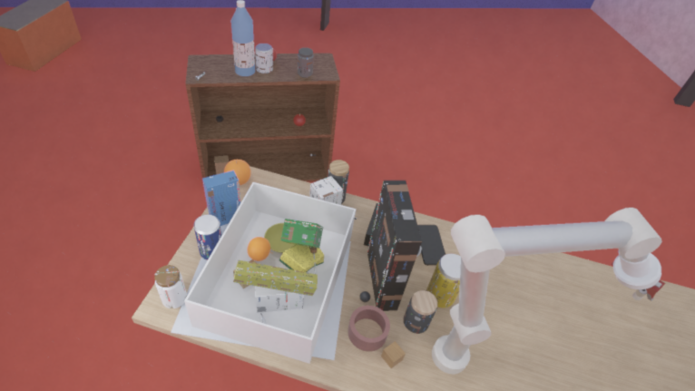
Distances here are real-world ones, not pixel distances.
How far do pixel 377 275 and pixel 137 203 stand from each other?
62.57 inches

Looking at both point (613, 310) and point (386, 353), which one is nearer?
point (386, 353)

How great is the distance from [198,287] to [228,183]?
0.29m

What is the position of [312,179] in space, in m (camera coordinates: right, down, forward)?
(-0.190, -0.088, 2.503)

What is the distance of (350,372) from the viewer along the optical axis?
3.531ft

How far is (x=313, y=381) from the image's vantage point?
1.06 m

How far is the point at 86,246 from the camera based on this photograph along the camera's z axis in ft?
6.82

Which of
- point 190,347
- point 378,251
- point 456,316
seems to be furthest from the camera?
point 190,347

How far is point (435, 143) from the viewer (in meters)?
2.84

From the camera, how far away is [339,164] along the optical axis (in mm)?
1353

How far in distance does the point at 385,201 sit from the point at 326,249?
295mm

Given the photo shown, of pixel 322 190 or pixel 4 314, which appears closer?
pixel 322 190

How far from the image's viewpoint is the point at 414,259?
1.04m

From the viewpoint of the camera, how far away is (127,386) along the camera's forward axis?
168.0 centimetres

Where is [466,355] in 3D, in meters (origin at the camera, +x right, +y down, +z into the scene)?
(0.280, 0.376, 1.100)

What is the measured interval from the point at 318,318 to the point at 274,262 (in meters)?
0.28

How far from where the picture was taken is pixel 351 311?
1.19m
